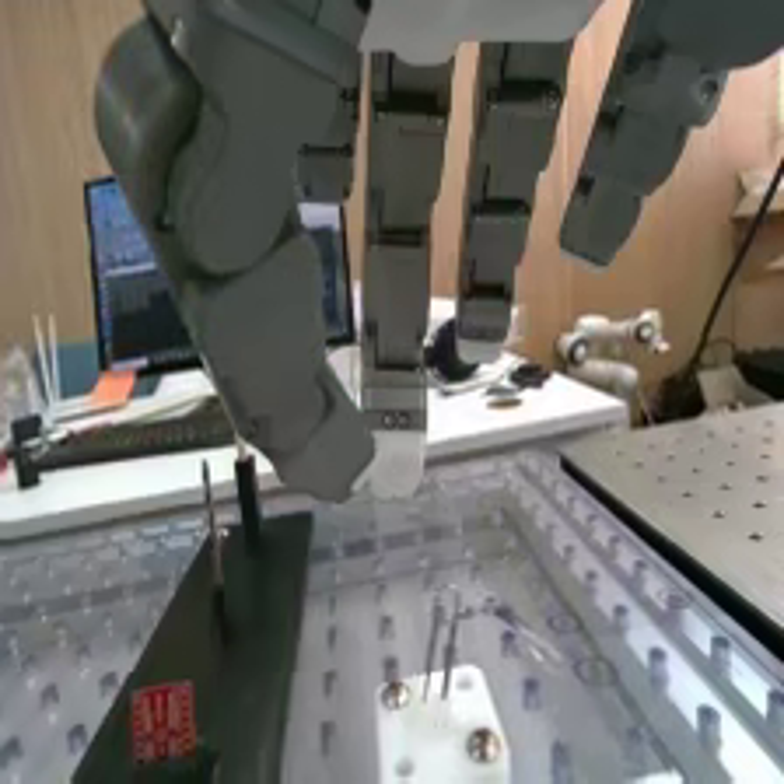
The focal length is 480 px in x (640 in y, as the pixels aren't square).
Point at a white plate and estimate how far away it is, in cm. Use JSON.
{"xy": [439, 726], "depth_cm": 15.6}
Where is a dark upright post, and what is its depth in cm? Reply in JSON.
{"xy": [250, 491], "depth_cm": 28.4}
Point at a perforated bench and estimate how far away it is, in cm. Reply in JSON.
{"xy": [358, 603], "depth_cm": 23.4}
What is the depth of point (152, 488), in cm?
64.2
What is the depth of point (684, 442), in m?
0.362
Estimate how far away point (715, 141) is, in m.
2.790
